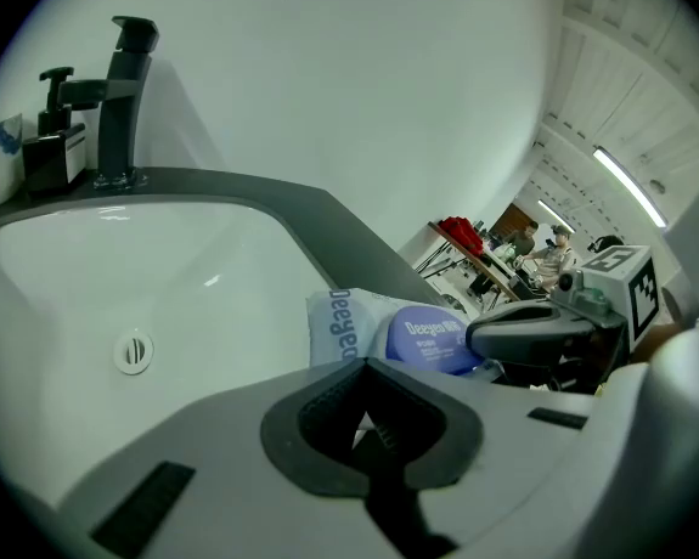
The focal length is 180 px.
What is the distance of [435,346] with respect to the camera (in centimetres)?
14.3

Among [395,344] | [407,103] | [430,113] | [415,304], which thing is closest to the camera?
[395,344]

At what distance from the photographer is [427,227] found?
3.596 ft

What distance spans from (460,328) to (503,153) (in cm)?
179.9

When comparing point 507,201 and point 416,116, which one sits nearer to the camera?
point 416,116

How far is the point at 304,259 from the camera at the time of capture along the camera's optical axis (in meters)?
0.209

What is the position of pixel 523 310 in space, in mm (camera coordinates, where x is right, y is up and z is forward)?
(150, -29, 120)

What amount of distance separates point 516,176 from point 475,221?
4.310 ft

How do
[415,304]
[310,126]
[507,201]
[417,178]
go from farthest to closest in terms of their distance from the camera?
1. [507,201]
2. [417,178]
3. [310,126]
4. [415,304]

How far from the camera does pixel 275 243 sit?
0.217 m

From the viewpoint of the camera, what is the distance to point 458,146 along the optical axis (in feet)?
2.063

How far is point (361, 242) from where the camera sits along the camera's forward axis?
0.298 meters

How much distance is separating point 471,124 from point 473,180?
562 mm

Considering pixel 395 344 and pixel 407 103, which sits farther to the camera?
pixel 407 103

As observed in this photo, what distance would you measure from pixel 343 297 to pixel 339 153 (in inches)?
14.94

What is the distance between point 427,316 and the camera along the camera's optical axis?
6.61 inches

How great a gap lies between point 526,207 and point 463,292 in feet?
9.018

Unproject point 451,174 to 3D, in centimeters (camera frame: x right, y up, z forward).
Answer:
(51.6, 53.6, 77.1)

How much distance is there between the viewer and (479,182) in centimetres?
111.8

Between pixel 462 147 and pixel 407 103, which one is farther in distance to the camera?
pixel 462 147

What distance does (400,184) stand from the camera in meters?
0.603

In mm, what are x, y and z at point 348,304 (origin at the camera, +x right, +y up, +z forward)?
(-1, -19, 138)

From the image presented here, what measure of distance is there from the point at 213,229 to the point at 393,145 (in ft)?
1.626
